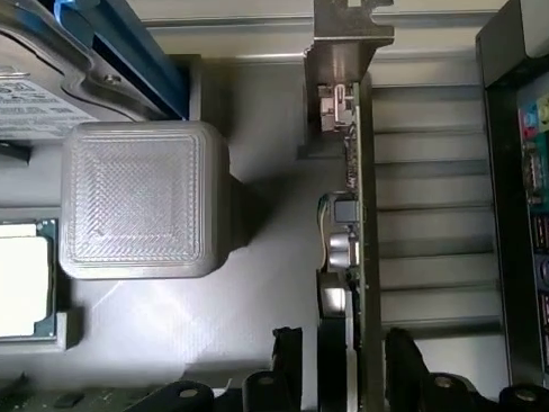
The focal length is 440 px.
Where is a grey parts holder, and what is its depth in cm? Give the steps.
Location: (150, 193)
Endpoints: (150, 123), (152, 277)
Apparent span = √((152 − 150)² + (277 − 123)²) = 154 px
Actual span ≈ 2.7 cm
Depth = focal length × actual span ÷ apparent span = 440 × 2.7 ÷ 154 = 7.7 cm
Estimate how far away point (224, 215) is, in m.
0.08
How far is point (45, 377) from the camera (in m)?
0.21
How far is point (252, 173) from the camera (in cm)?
22.0
